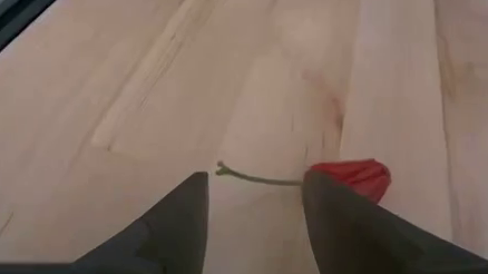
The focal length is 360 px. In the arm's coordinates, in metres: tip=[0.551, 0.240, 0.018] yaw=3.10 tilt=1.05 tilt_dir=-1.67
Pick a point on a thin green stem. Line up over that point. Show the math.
Thin green stem: pixel (223, 170)
Going straight down, the gripper lands at: (250, 213)
Error right in the image ≈ -0.010 m
Error up in the image ≈ 0.016 m
Image right, in the arm's axes = (cos(yaw), sin(yaw)) = (cos(3.10), sin(3.10)) = (-0.999, 0.042)
Image up, in the arm's axes = (-sin(yaw), cos(yaw)) = (-0.042, -0.999)
Move = error right × image right + error up × image up = -0.010 × (-0.999, 0.042) + 0.016 × (-0.042, -0.999) = (0.009, -0.016) m
Goal = tip + move = (0.551, 0.240) + (0.009, -0.016) = (0.560, 0.224) m
Length of the move = √(0.009² + (-0.016)²) = 0.018 m
Already lined up (within 0.02 m)? 0.018 < 0.02, so yes
